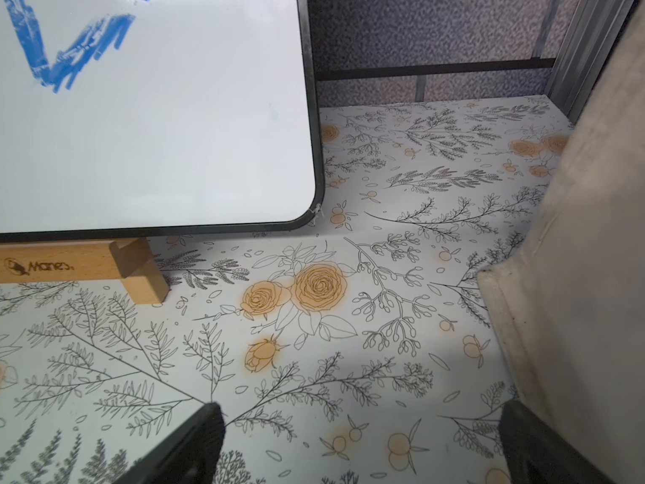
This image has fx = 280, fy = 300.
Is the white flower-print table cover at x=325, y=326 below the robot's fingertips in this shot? no
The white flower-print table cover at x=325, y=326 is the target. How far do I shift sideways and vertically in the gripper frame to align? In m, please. left: 0.023, down: 0.033
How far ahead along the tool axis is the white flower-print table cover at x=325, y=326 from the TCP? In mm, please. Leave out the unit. 83
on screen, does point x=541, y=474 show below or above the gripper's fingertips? below
